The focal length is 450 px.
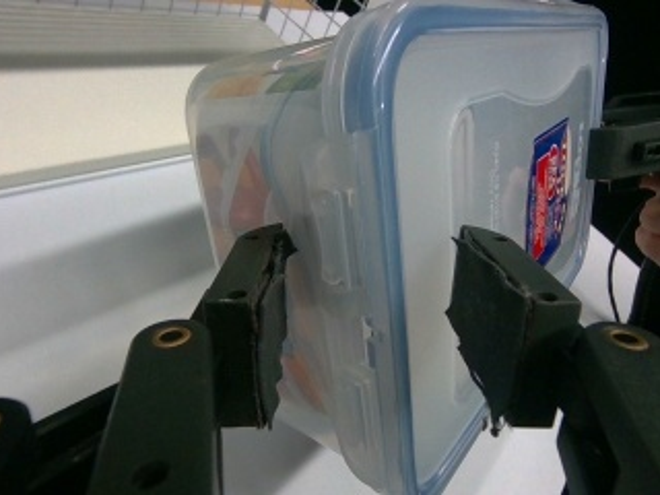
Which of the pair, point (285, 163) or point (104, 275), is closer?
point (285, 163)

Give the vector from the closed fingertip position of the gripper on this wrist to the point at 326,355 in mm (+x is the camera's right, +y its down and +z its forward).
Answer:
(-10, 22, 8)

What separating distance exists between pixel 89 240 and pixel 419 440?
188mm

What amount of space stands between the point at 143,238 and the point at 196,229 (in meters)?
0.031

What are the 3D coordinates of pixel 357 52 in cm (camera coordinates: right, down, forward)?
(0.5, -3.7, 8.5)

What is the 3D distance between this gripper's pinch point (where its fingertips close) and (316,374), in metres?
0.037

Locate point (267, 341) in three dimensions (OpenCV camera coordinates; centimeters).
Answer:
(-1.2, 1.7, 8.2)

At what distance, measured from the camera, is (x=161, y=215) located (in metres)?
0.256

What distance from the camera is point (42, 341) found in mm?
186

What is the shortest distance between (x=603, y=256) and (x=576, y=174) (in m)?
0.295

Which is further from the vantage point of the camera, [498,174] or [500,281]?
[498,174]

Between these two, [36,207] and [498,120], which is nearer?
[498,120]

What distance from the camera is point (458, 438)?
151 millimetres

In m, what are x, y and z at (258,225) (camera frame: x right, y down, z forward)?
(-0.022, -0.007, 0.136)

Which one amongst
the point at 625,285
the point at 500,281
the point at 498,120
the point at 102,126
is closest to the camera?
the point at 500,281

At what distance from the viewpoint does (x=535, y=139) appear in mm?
180

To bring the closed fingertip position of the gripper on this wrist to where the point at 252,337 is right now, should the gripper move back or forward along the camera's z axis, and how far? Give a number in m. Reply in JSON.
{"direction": "back", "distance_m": 0.037}

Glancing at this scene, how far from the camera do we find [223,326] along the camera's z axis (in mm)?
76

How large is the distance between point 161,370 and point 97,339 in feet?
0.515

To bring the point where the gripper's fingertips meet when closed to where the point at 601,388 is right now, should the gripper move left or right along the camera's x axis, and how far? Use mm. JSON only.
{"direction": "right", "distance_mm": 28}

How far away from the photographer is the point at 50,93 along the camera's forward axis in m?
0.262

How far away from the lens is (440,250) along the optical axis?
118mm

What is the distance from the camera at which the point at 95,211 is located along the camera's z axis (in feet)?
0.781

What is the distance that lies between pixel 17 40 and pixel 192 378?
316 mm

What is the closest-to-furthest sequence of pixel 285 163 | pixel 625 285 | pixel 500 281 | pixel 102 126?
pixel 500 281 < pixel 285 163 < pixel 102 126 < pixel 625 285

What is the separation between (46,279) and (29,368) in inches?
1.71

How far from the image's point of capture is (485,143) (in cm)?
14.1
